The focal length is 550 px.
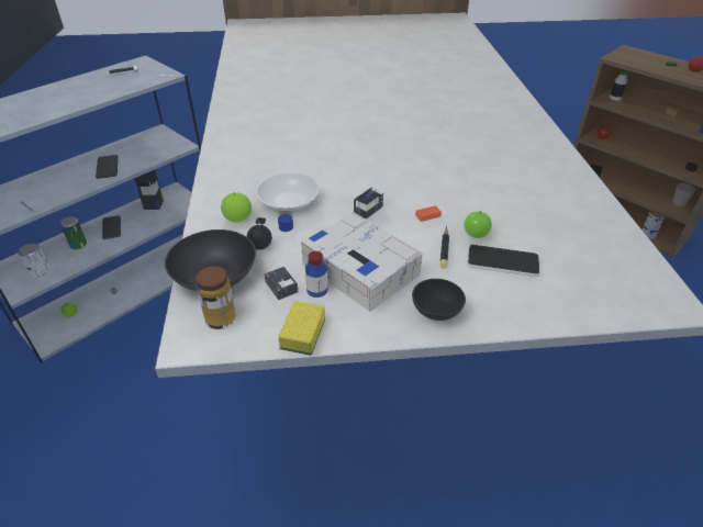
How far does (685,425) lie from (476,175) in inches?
50.72

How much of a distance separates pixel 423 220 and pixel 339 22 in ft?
4.824

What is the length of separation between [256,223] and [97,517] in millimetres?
1130

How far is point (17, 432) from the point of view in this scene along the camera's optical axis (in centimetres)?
194.2

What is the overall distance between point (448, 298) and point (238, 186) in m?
0.648

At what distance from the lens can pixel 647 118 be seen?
96.70 inches

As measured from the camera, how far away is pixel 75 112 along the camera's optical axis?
181.9cm

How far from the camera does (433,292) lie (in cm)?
112.3

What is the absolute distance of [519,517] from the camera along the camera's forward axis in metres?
1.723

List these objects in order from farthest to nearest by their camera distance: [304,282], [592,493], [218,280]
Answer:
[592,493] > [304,282] > [218,280]

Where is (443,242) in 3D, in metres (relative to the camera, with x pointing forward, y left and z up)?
(1.242, -0.207, 0.048)

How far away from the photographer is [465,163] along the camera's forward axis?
5.017 feet

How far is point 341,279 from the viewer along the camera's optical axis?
1.118 meters

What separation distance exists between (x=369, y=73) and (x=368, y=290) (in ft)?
3.928

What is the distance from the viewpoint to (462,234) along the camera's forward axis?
4.225 feet

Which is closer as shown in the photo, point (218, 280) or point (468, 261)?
point (218, 280)

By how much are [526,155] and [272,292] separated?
0.868 m

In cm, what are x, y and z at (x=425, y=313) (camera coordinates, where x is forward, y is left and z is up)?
(104.9, -14.1, -9.5)

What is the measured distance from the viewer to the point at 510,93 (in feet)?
6.136

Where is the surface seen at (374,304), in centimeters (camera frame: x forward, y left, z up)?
(109.3, -4.5, -8.2)

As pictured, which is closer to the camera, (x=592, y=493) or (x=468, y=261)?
(x=468, y=261)

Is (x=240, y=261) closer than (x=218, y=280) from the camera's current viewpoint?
No

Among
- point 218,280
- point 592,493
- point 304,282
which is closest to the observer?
point 218,280
